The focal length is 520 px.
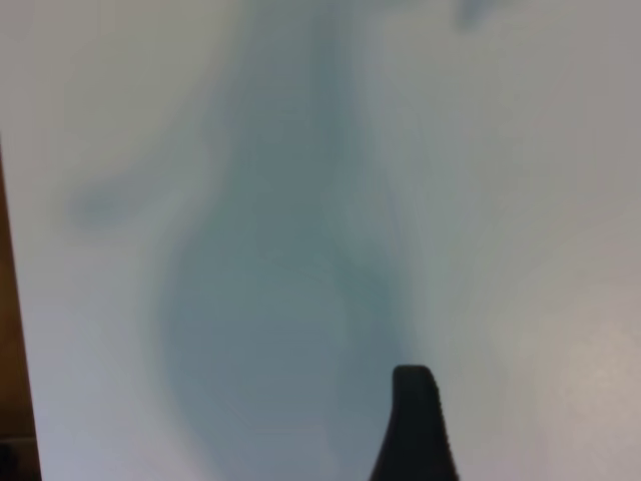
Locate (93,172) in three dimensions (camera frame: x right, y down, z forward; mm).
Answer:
(-121, -28, 271)

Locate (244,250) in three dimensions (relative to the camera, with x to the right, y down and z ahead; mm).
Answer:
(-42, 12, 266)

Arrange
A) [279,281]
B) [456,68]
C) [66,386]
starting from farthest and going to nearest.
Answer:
[66,386], [279,281], [456,68]

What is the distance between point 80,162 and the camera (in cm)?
27.1

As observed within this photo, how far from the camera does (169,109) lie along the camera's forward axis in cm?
25.0

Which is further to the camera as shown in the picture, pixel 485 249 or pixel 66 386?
pixel 66 386

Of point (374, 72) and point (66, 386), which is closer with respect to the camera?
point (374, 72)

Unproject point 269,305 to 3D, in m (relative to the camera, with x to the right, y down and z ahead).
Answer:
(-0.030, 0.041, 0.273)

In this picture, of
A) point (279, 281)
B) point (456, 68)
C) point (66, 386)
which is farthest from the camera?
point (66, 386)

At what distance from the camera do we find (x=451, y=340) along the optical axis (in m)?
0.26

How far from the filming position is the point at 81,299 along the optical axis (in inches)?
11.80

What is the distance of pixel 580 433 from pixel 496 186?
133mm

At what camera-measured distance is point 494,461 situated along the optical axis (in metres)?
0.27

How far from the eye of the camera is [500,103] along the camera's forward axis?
217mm

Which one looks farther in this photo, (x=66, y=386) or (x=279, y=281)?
(x=66, y=386)

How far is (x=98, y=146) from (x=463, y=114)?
7.09 inches

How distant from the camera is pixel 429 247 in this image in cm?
24.4

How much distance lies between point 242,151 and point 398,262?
9.2cm

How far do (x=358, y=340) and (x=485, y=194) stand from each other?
0.323 ft

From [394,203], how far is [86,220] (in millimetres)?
167

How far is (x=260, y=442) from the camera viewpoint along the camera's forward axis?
0.998 feet

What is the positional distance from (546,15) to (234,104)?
0.14 m

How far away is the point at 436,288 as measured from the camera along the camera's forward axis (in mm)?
249
